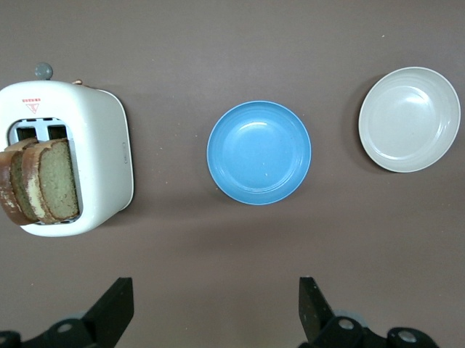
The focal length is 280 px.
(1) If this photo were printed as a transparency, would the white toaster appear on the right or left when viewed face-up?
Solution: left
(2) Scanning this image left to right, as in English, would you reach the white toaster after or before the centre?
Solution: before
